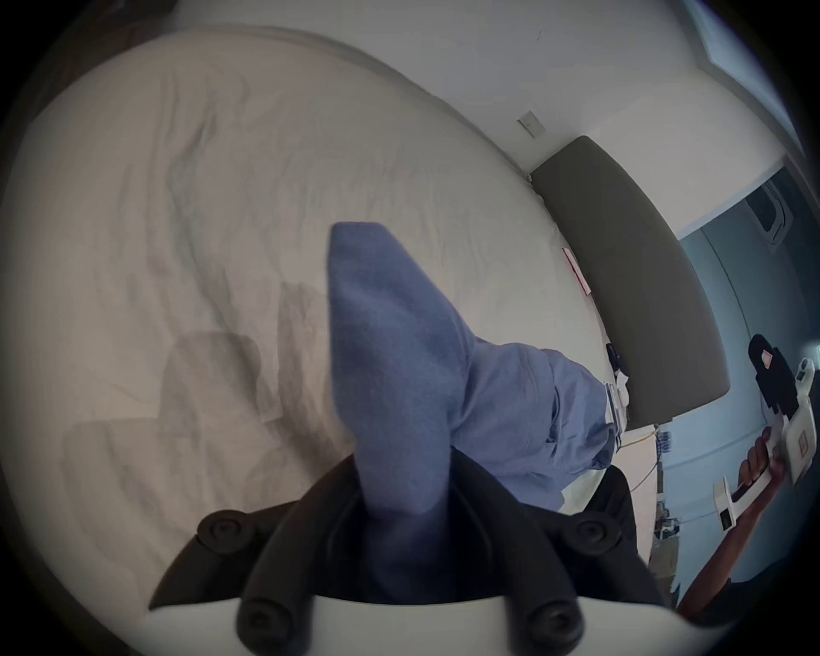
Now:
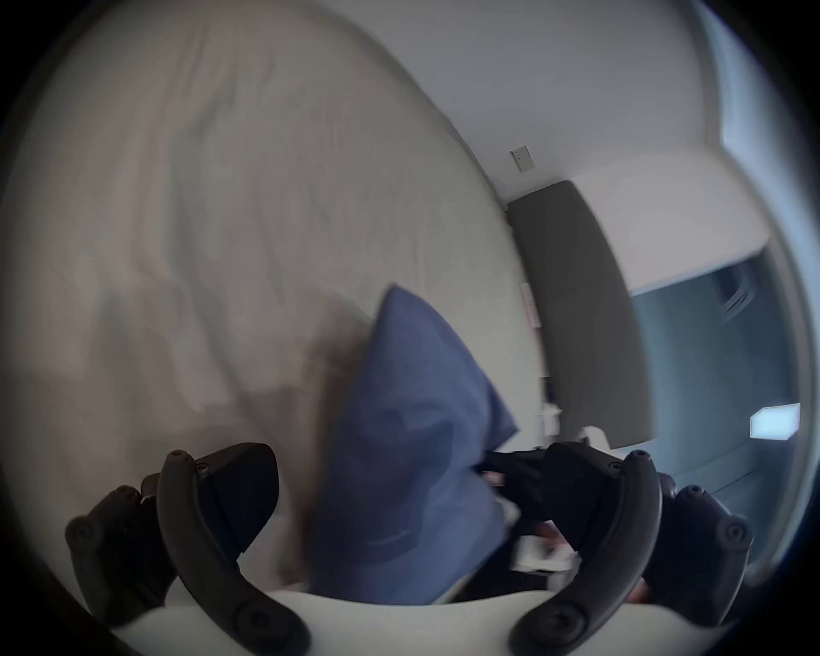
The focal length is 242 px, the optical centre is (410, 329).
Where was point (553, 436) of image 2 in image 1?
[626, 407]
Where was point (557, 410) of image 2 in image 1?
[625, 378]
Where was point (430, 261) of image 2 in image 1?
[436, 233]
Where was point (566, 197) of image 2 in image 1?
[586, 154]
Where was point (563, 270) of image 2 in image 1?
[602, 229]
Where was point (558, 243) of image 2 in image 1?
[590, 202]
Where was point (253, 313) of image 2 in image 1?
[253, 293]
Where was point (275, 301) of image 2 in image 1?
[272, 282]
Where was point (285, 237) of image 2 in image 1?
[278, 233]
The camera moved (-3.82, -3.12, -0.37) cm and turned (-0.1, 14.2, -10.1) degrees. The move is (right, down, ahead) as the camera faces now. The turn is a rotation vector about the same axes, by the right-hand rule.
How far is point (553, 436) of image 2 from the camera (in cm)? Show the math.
Same point in image 1: (626, 407)
Lens distortion: too large to triangulate
Depth by eye ≈ 87.2 cm
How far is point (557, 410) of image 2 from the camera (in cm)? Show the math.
Same point in image 1: (625, 378)
Lens distortion: too large to triangulate
Depth by eye ≈ 87.1 cm
